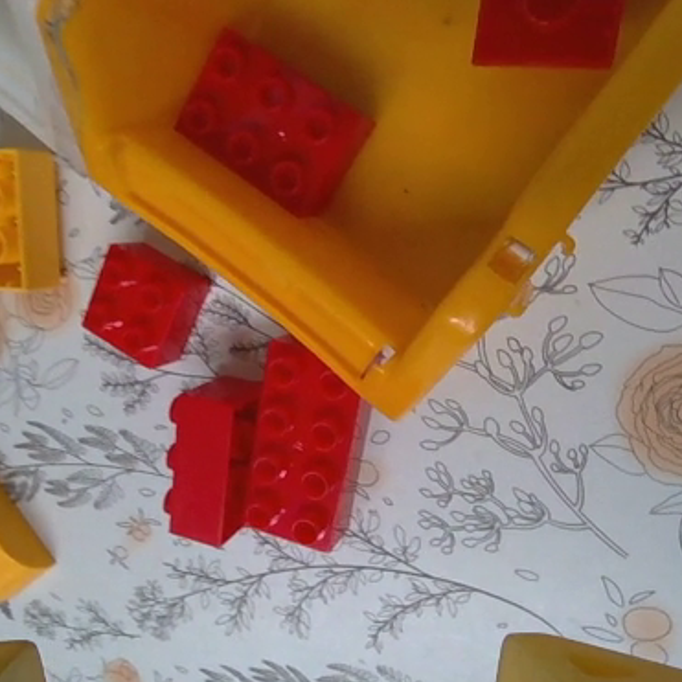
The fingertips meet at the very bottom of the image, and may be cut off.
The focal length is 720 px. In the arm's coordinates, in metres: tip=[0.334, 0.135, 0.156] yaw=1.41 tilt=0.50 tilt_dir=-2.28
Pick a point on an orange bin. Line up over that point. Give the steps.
Orange bin: at (223, 223)
Where the gripper would land: (460, 431)
Error right in the image: about -0.058 m
Error up in the image: about 0.063 m
Image right, in the arm's axes = (cos(yaw), sin(yaw)) = (cos(1.41), sin(1.41)) = (0.160, 0.987)
Image up, in the arm's axes = (-sin(yaw), cos(yaw)) = (-0.987, 0.160)
Move = error right * image right + error up * image up = -0.058 * (0.160, 0.987) + 0.063 * (-0.987, 0.160) = (-0.071, -0.047) m
Goal = tip + move = (0.334, 0.135) + (-0.071, -0.047) = (0.263, 0.088) m
Length of the move = sqrt((-0.071)^2 + (-0.047)^2) = 0.085 m
Already lined up (within 0.02 m)? 0.085 >= 0.02, so no
